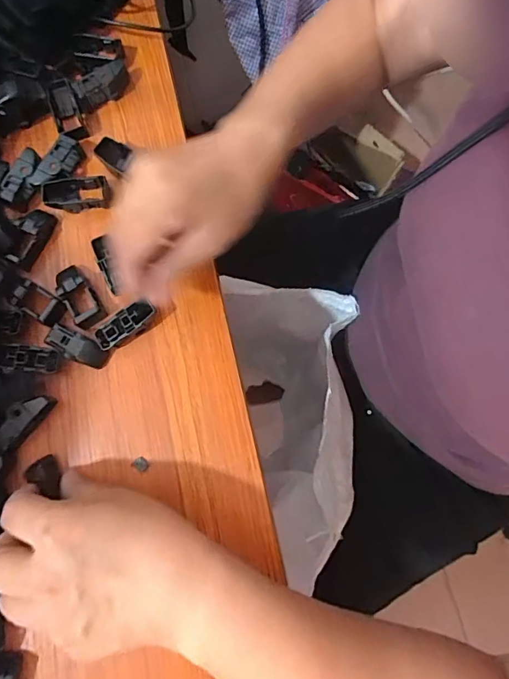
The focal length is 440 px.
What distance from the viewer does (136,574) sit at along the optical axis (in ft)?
0.75

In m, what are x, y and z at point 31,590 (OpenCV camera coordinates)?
(-0.112, 0.123, 0.226)

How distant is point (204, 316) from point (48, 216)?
0.491 feet

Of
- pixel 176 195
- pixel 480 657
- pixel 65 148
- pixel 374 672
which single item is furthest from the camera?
pixel 65 148

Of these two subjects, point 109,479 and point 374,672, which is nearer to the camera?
point 374,672

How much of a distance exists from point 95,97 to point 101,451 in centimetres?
29.1

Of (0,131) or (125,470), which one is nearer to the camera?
(125,470)

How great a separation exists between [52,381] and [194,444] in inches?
4.48

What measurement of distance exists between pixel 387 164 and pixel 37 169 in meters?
0.76

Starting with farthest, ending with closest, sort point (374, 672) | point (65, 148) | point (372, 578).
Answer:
point (372, 578), point (65, 148), point (374, 672)

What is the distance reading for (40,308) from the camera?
1.025 feet

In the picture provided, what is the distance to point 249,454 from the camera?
30.3cm

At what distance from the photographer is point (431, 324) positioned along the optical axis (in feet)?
0.91

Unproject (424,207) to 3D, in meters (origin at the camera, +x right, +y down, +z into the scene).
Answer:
(0.103, -0.082, 0.266)

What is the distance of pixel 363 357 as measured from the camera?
443 mm

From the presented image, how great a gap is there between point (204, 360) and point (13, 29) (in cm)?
29.6

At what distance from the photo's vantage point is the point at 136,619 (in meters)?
0.23

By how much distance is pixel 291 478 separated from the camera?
1.563 feet

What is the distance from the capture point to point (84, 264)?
32.8cm

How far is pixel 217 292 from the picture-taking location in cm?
32.3

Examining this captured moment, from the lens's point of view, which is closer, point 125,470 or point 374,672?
point 374,672

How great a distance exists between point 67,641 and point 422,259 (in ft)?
0.92

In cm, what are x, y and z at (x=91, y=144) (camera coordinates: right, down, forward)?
(-14.1, -16.9, 35.0)
